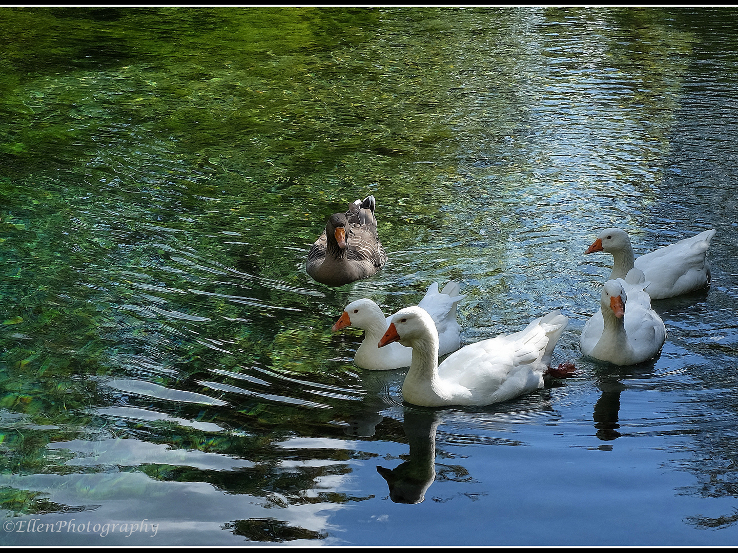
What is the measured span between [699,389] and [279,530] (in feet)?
12.3

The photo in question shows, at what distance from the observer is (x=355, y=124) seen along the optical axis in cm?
1347

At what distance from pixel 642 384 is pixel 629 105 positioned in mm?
9077

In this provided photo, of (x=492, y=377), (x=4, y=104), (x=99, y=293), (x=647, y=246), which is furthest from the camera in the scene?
(x=4, y=104)

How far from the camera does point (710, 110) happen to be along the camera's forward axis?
1353cm

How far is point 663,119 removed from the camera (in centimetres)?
1338

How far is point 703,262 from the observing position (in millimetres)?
8075

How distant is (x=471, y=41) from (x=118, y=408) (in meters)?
15.1

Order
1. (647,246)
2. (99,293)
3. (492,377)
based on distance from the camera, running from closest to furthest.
(492,377), (99,293), (647,246)

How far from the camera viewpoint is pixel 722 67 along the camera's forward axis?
15.9m

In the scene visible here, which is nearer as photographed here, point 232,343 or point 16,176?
point 232,343

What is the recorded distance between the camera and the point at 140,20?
20.3 m

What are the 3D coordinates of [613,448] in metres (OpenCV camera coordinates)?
(1.82, 1.28, 5.60)

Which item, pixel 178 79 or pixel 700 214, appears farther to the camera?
pixel 178 79

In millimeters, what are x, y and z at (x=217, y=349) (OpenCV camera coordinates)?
(-1374, 663, 6891)

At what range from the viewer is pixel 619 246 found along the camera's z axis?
8.02 metres

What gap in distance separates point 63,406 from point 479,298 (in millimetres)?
4215

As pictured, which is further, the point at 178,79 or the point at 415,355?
the point at 178,79

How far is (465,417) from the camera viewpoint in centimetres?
609

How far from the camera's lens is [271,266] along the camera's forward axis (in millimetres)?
8793

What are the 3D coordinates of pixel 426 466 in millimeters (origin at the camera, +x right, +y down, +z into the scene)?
(416, 1370, 5455)

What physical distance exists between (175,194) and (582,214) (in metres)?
5.51

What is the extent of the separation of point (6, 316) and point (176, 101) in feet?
25.9
